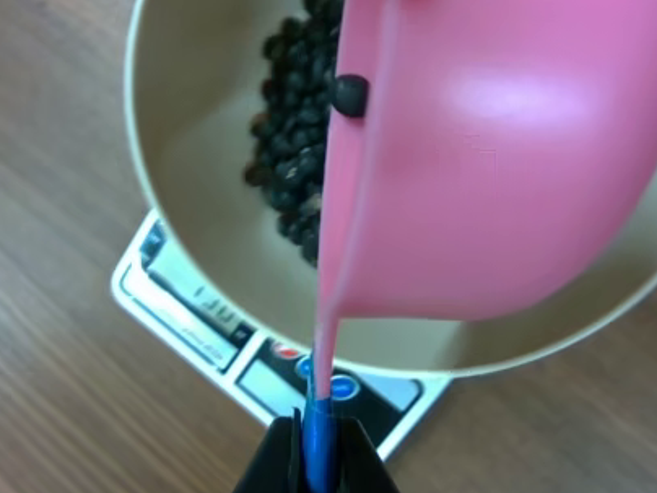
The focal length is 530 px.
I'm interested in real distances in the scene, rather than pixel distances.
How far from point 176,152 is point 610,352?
0.20 metres

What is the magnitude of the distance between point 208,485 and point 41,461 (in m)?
0.10

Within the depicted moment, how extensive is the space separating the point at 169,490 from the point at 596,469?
0.20m

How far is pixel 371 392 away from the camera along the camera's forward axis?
0.743 feet

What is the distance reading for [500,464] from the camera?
239 millimetres

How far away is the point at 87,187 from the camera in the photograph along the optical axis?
27.1 centimetres

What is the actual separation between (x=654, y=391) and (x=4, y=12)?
371 millimetres

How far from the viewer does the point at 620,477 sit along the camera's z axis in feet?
0.76

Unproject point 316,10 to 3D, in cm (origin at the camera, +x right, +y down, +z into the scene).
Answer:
(-0.5, -9.1, 20.4)

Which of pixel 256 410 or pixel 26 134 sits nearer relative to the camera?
pixel 256 410

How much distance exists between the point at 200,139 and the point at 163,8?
0.04 metres

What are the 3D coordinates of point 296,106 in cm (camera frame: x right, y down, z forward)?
(-1.2, -5.4, 20.4)

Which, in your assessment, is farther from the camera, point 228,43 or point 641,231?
point 228,43

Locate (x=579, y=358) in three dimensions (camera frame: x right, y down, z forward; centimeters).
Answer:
(11.1, 4.9, 23.3)

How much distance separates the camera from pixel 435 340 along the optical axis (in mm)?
158

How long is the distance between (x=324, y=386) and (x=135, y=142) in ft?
0.35

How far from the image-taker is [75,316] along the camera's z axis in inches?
10.74

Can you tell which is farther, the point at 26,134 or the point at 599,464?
the point at 26,134

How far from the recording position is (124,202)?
268 mm

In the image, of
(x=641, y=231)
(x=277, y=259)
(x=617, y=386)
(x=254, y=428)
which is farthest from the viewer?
(x=254, y=428)

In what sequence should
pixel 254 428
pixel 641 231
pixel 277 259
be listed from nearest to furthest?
pixel 641 231
pixel 277 259
pixel 254 428

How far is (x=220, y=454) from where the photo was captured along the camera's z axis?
10.23 inches

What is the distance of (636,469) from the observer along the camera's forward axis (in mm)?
230
